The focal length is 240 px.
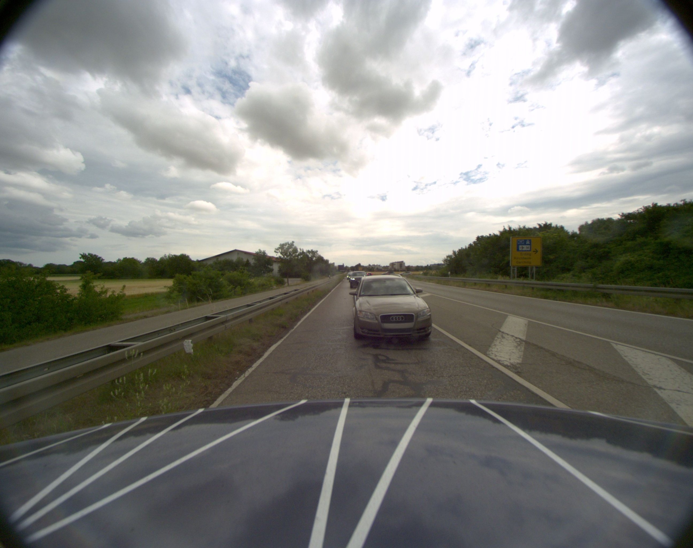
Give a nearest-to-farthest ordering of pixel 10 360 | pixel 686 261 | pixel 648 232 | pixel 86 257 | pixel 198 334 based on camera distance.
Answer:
pixel 198 334
pixel 10 360
pixel 686 261
pixel 648 232
pixel 86 257

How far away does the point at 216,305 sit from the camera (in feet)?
46.2

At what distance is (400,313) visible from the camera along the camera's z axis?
512cm

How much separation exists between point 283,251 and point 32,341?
3001cm

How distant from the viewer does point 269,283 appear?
1028 inches

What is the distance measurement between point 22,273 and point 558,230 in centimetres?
3597

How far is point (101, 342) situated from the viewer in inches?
257

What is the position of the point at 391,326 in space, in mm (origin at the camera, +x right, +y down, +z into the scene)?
(881, 1017, 4944)

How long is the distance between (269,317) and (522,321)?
8009mm

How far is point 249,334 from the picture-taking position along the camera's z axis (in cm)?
584

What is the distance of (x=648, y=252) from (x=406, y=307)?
21607 mm

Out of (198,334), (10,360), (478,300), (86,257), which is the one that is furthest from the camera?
(86,257)

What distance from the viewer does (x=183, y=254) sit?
72719mm

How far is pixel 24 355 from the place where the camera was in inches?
222

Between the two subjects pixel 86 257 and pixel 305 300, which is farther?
pixel 86 257

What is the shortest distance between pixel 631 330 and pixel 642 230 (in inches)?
819

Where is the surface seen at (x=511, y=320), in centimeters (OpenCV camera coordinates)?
(507, 136, 756)

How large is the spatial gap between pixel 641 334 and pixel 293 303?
1138 centimetres

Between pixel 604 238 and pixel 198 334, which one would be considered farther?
pixel 604 238

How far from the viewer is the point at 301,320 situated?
28.6 ft

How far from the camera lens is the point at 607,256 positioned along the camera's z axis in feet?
63.5

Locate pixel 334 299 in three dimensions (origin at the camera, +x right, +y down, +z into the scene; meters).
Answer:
(-0.82, 1.42, 15.48)

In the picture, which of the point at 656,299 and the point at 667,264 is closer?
the point at 656,299
